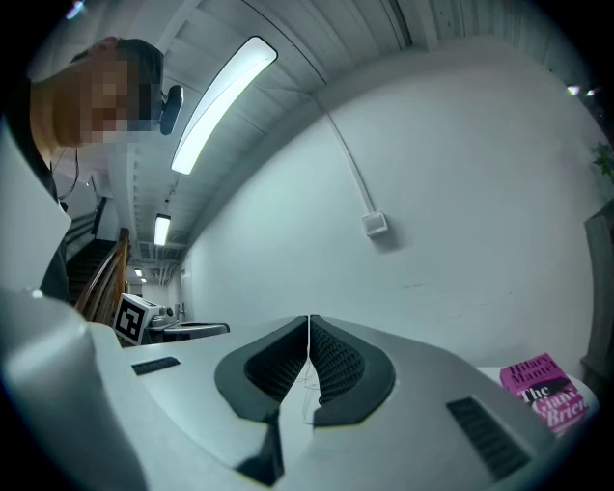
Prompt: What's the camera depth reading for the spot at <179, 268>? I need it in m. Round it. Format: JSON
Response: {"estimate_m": 3.0}

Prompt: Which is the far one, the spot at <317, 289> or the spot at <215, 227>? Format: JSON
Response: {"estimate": "spot at <215, 227>"}

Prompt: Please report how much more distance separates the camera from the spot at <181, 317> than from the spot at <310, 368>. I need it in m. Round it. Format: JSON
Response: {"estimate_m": 2.0}

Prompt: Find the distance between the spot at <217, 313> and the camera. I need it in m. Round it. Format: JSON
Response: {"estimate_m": 1.4}

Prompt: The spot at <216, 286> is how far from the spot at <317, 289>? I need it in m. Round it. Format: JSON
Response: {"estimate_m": 1.3}

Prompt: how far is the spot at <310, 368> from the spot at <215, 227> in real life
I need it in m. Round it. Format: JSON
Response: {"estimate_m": 1.7}

